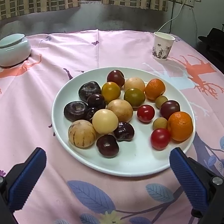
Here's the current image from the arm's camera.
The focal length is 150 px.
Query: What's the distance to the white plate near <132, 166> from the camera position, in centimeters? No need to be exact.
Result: 20 centimeters
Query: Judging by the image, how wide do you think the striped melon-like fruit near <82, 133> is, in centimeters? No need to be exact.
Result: 4 centimeters
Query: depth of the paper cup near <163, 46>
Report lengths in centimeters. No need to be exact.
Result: 43 centimeters
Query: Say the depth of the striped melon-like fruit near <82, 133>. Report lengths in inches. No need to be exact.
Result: 8 inches
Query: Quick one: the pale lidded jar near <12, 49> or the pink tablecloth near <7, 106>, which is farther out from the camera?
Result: the pale lidded jar
